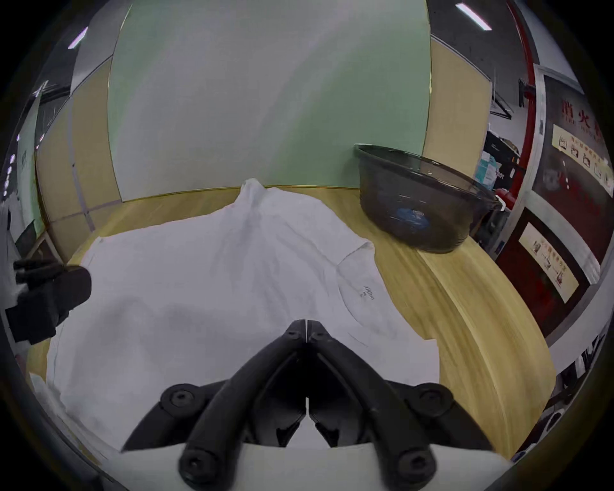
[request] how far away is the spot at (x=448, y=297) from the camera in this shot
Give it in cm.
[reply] 23.3 cm.
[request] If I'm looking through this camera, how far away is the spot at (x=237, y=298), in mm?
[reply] 218 mm.
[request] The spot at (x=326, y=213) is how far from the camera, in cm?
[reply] 37.4 cm.
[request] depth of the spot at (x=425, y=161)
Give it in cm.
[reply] 46.2 cm.
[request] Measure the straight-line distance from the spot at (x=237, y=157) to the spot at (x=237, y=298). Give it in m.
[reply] 0.432 m.
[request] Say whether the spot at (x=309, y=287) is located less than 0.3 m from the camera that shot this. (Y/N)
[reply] Y.
